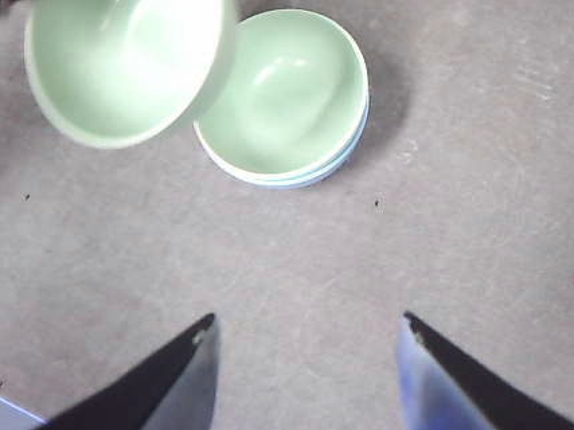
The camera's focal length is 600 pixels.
**What distance is the point at [494, 368] from the camera at? Measure in cm.**
The depth is 42.8 cm.

**How far is the point at [133, 128] from me, looking through this camera? Measure in cm.**
About 39.9 cm.

**From where this photo was taken, how far away is the point at [86, 235]? Measure in cm.**
The camera is 51.2 cm from the point at [86, 235].

**In this picture, how far from the camera is the point at [503, 46]? Measure in cm.**
Estimated at 50.2 cm.

**What distance separates the point at [370, 58] from the camera? Measure in cm.**
Depth: 51.9 cm.

**How much distance separates the camera from the point at [12, 301]? Measure in cm.**
About 50.4 cm from the camera.

**How far off is the point at [254, 303] from whoever took this picture? Measure in cm.**
I'd say 47.1 cm.

